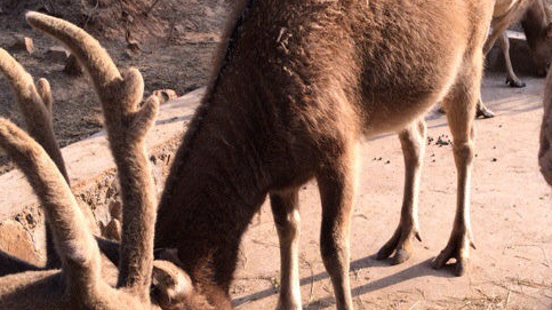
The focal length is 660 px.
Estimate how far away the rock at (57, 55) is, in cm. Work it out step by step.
Edge pixels: (48, 48), (67, 61)
Physical span ≈ 26.2 cm
Apparent span = sqrt((67 - 48)^2 + (61 - 48)^2) = 23 px
Distance = focal length * physical span / apparent span = 660 * 26.2 / 23 = 751.8 cm
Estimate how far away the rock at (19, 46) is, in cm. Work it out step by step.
Edge pixels: (8, 47), (34, 47)
Physical span ≈ 29.2 cm
Apparent span = 34 - 8 = 26 px
Distance = focal length * physical span / apparent span = 660 * 29.2 / 26 = 741.2 cm
